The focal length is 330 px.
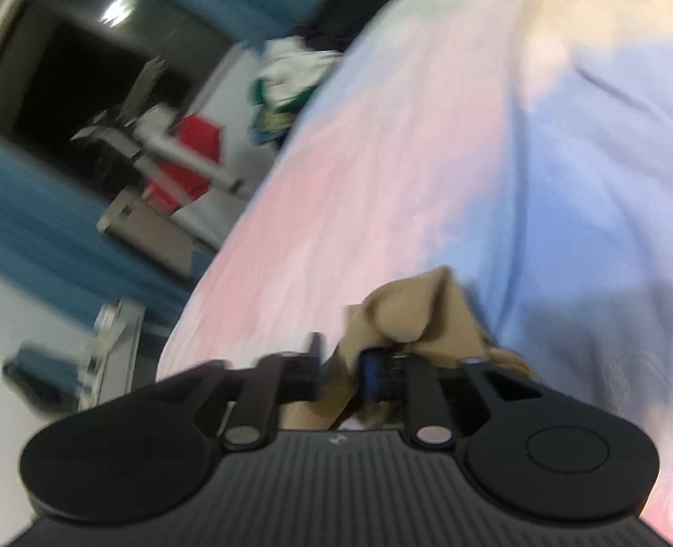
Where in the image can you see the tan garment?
(414, 310)

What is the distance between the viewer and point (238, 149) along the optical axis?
1.52m

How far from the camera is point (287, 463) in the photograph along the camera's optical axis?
0.172 feet

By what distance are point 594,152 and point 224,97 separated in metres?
1.64

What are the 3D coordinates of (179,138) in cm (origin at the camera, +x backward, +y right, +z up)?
(-110.8, -62.2, 53.0)

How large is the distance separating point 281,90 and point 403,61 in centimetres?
83.2

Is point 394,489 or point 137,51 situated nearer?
point 394,489

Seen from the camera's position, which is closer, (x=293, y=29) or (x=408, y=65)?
(x=408, y=65)

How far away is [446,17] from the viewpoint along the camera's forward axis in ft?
1.03

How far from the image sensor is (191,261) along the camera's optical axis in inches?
41.64

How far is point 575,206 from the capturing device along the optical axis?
0.461 ft

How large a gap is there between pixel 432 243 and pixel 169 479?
203 mm

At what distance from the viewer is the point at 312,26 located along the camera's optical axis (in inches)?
37.34

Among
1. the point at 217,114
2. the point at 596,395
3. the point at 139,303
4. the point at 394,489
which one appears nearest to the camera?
the point at 394,489

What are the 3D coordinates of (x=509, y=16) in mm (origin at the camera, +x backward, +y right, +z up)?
(-232, 185, 274)

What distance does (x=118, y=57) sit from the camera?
119.9 centimetres

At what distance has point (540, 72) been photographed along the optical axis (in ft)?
0.62

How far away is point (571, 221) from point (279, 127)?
1270 millimetres
